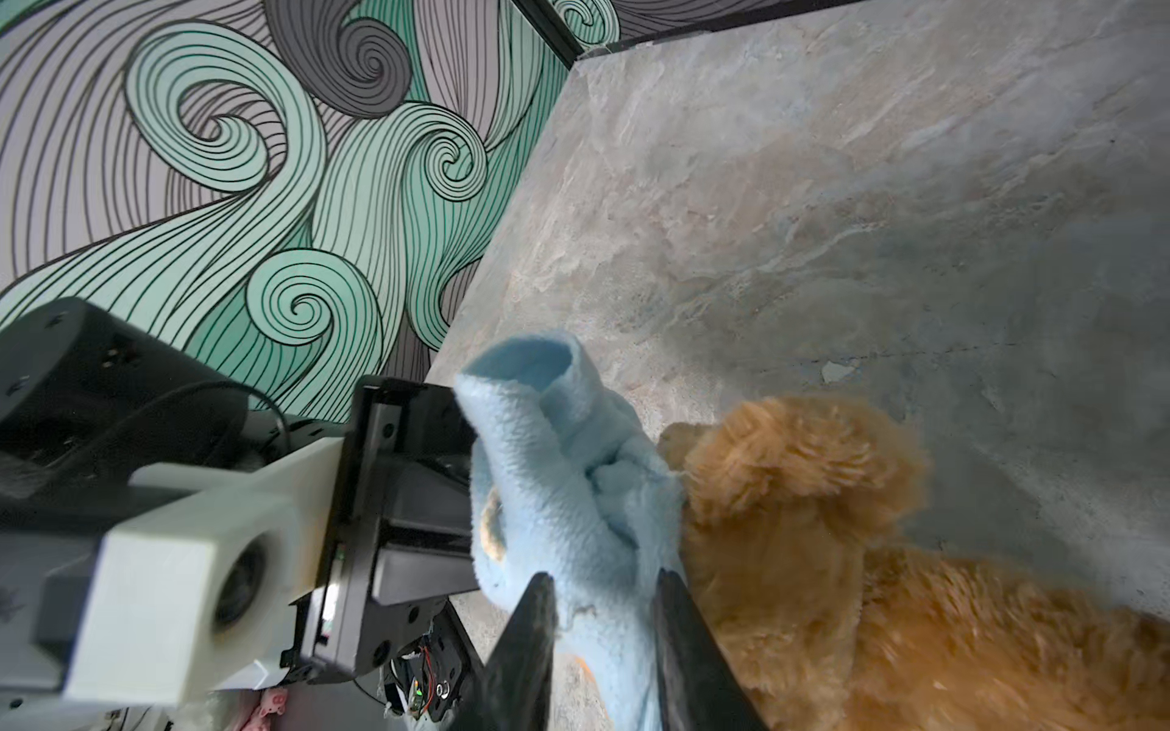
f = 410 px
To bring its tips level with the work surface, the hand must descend 244 millimeters.
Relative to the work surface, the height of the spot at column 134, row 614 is 312 millimeters.
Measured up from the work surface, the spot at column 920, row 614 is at 113 millimeters.
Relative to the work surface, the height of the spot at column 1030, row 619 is 103 millimeters.
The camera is 327 millimeters above the work surface.
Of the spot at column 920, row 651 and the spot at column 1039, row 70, the spot at column 1039, row 70 is lower.
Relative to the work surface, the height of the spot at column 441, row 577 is 235 millimeters.
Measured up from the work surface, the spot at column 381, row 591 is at 247 millimeters.
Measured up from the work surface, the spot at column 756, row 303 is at 0 millimeters.
